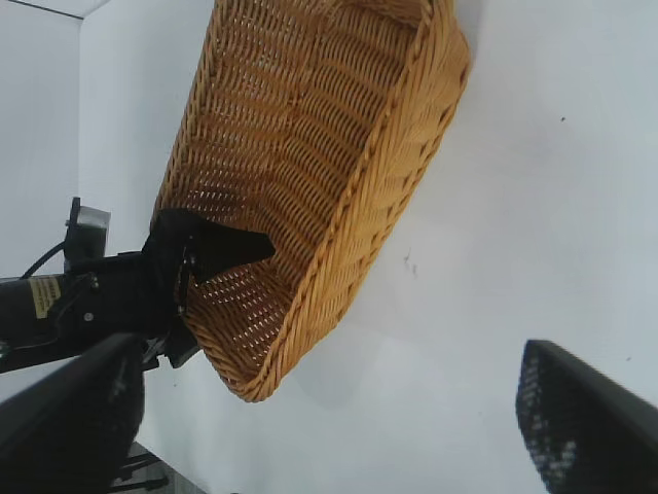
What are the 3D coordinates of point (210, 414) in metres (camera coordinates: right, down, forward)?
(-0.113, 0.166, 0.493)

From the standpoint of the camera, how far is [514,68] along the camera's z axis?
11.83 inches

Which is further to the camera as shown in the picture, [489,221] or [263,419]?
[263,419]

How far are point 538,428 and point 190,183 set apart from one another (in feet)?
1.047

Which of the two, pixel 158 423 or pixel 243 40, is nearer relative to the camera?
pixel 243 40

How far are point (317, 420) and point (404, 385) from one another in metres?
0.090

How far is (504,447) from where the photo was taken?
0.296 meters

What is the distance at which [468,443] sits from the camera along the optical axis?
1.020 ft

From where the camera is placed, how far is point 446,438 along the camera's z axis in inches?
12.63

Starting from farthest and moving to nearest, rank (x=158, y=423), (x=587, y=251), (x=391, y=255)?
(x=158, y=423)
(x=391, y=255)
(x=587, y=251)

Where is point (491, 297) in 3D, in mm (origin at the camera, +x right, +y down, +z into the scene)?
(92, 36, 303)

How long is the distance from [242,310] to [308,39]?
20.5 centimetres

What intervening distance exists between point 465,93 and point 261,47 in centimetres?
15.2

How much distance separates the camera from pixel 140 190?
0.583 meters

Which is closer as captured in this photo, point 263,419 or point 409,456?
point 409,456

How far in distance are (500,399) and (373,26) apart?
25.2cm

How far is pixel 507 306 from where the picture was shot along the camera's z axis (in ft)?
0.974

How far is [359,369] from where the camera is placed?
368mm

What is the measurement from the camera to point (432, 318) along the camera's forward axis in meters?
0.329

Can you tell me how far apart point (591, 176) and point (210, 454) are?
403 mm

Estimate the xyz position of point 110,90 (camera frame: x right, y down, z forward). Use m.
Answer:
(-0.267, -0.176, 0.642)

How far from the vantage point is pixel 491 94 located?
309mm

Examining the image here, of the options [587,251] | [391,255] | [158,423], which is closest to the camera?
[587,251]
